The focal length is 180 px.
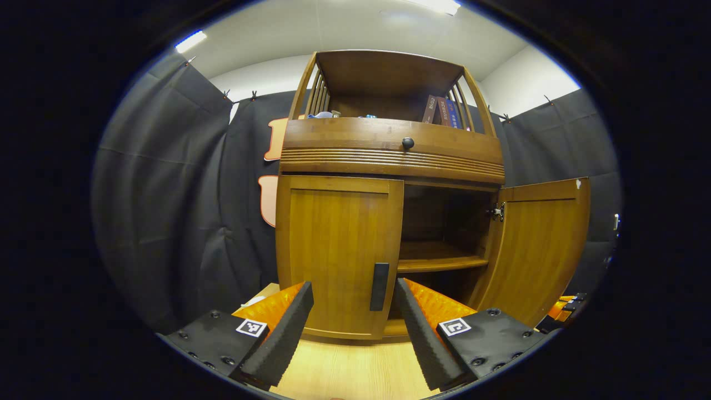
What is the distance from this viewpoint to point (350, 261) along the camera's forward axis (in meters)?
0.357

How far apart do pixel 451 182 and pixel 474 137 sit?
0.157m

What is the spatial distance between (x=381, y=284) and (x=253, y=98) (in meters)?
1.478

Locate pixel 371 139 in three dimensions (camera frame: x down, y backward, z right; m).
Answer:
(-0.151, -0.357, 0.035)

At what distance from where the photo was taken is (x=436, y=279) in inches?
26.88

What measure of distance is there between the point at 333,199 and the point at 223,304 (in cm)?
107.2

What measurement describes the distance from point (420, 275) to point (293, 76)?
175.1 cm

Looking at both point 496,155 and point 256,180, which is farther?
point 256,180

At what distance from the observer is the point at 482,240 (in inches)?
15.87

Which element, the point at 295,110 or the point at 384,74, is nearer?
the point at 295,110

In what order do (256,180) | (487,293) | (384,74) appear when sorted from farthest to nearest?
(256,180)
(384,74)
(487,293)

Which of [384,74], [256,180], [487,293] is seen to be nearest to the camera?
[487,293]

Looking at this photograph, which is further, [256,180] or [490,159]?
[256,180]

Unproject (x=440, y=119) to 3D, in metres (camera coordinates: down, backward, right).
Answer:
(-0.354, -0.547, 0.319)

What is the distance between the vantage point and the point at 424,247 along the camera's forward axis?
1.913 feet

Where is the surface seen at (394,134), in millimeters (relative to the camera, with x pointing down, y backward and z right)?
(-166, -355, 84)

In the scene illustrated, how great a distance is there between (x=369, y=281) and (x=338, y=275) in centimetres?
7.1

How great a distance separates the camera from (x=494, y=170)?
13.25 inches

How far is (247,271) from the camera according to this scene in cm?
89.1

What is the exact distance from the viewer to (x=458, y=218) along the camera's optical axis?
1.907 feet

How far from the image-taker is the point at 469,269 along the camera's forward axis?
0.444 m

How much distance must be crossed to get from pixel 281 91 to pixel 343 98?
64.6cm

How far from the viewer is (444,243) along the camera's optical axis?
63.9cm
